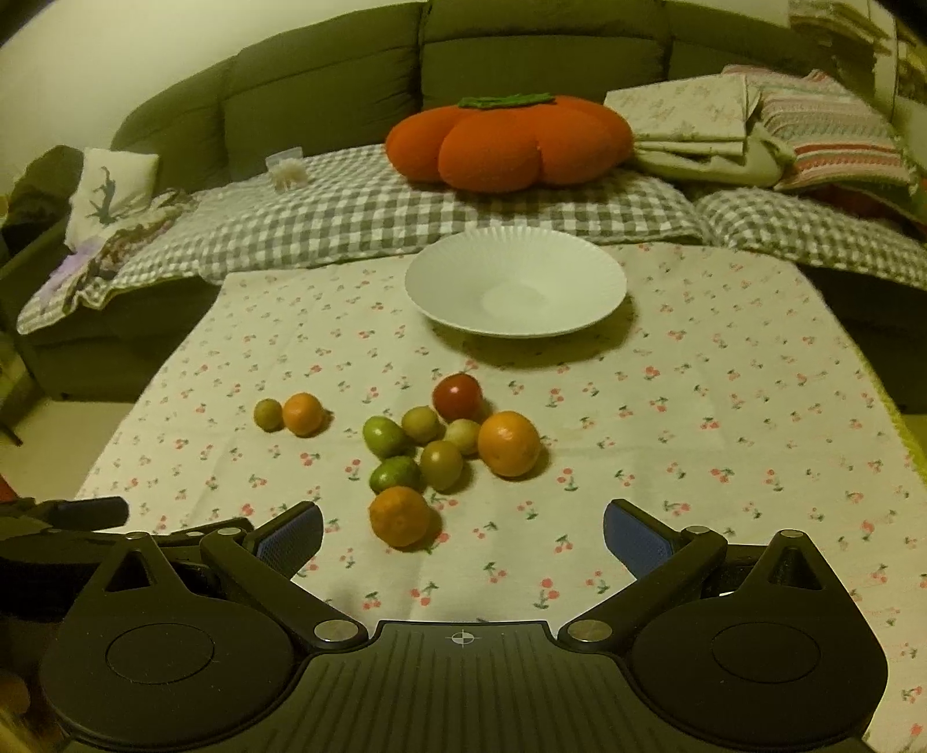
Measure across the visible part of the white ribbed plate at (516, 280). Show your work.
Real size ≈ 21.5 cm
Opposite edges: (404, 282), (626, 282)
Size in pixels = 626 - 404 = 222 px
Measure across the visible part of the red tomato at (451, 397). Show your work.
Real size ≈ 3.8 cm
Opposite edges: (431, 398), (482, 396)
Size in pixels = √((482 - 431)² + (398 - 396)²) = 51 px
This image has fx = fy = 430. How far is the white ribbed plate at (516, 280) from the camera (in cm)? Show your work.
Distance = focal length · real size / size in pixels = 430 · 21.5 / 222 = 41.6 cm
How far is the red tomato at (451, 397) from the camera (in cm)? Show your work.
Distance = focal length · real size / size in pixels = 430 · 3.8 / 51 = 32.0 cm
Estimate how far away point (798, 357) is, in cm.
33.0
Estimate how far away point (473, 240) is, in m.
0.470
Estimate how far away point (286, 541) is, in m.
0.103
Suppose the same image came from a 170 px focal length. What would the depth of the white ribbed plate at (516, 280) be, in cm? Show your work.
Distance = focal length · real size / size in pixels = 170 · 21.5 / 222 = 16.5 cm
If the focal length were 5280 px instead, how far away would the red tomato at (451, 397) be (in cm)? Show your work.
Distance = focal length · real size / size in pixels = 5280 · 3.8 / 51 = 393.4 cm
